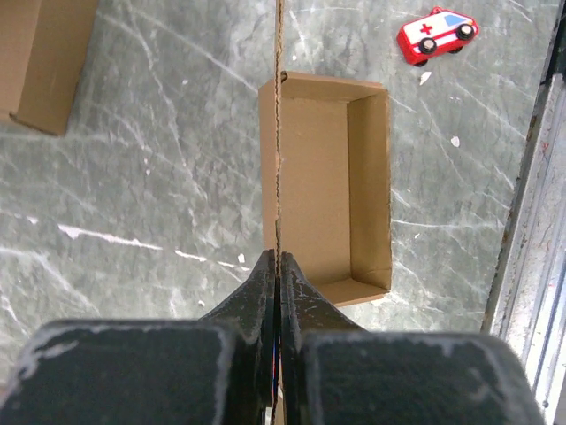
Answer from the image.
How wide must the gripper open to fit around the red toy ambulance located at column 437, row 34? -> 3.8cm
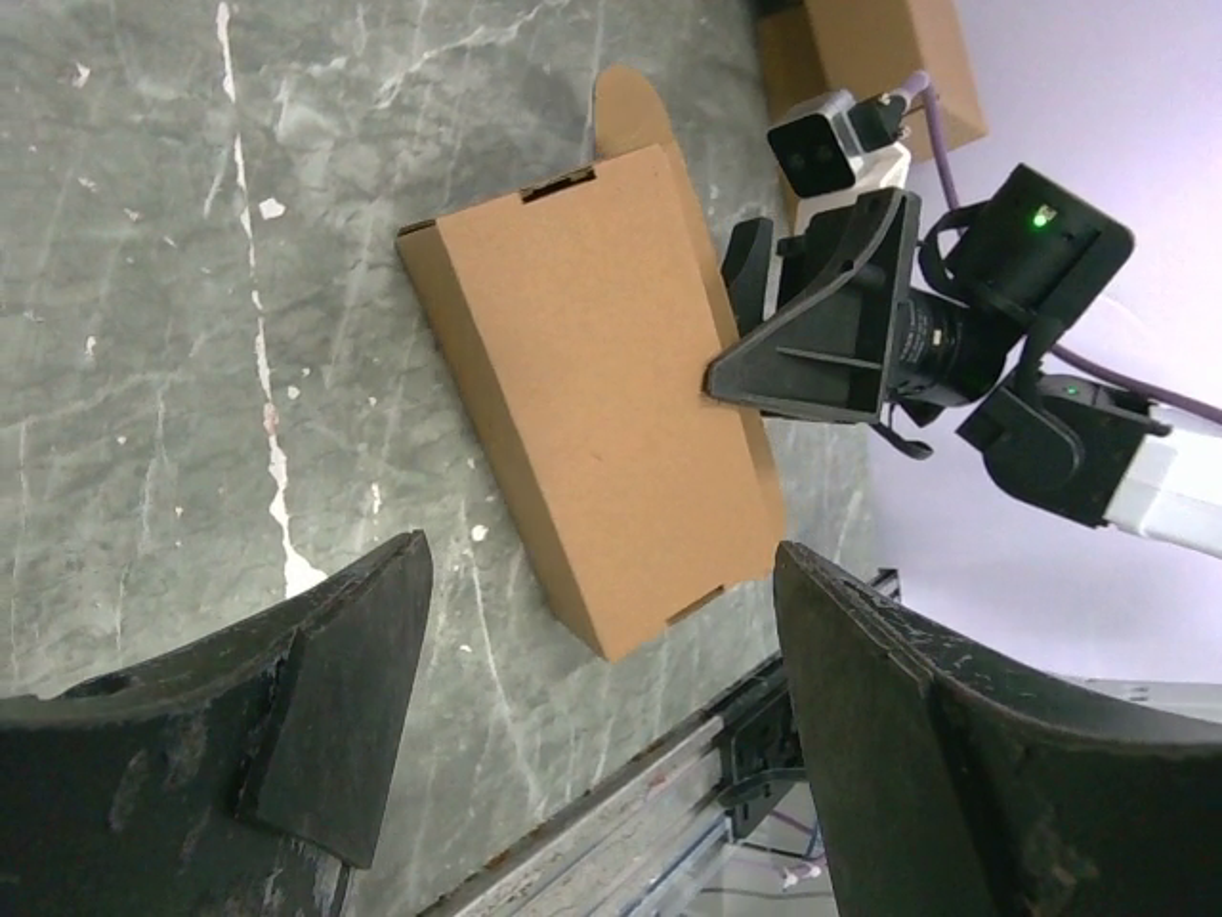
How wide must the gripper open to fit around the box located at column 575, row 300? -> 12.0cm
